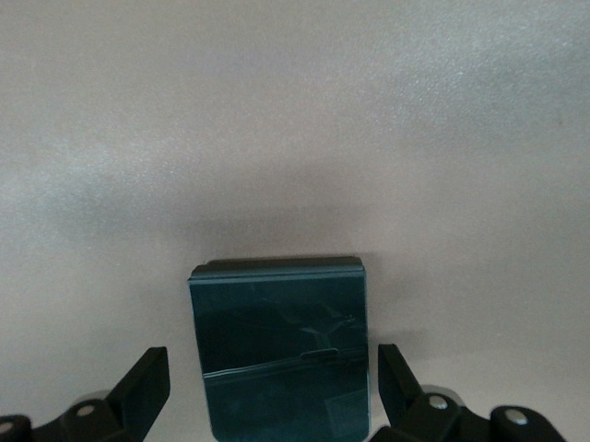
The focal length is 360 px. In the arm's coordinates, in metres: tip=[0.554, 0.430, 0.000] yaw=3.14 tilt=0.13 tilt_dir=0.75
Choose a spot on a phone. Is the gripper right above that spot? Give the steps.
Phone: at (280, 341)
Where the gripper would land: (273, 352)
Gap right in the picture ≈ 0.006 m
Gap up in the picture ≈ 0.015 m
Picture right, in the arm's axes = (cos(yaw), sin(yaw)) = (cos(3.14), sin(3.14)) = (-1.000, 0.002)
Picture up, in the arm's axes = (-sin(yaw), cos(yaw)) = (-0.002, -1.000)
Move = gap right × picture right + gap up × picture up = 0.006 × (-1.000, 0.002) + 0.015 × (-0.002, -1.000) = (-0.006, -0.015) m
New position = tip + move = (0.554, 0.430) + (-0.006, -0.015) = (0.548, 0.415) m
Length of the move = √((-0.006)² + (-0.015)²) = 0.016 m
Lined up (within 0.02 m)? 0.016 < 0.02, so yes
